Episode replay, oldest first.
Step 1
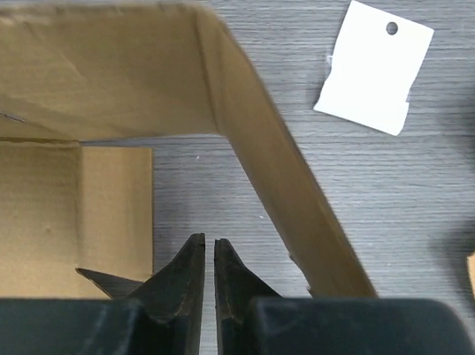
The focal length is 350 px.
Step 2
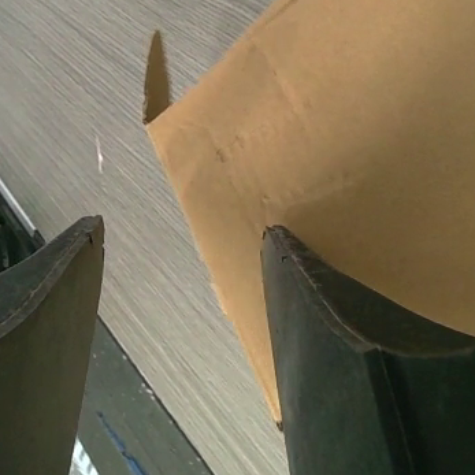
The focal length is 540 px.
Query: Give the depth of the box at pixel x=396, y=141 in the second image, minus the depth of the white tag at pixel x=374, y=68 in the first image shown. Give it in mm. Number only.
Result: -74
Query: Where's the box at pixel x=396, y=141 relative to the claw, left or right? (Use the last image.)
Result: right
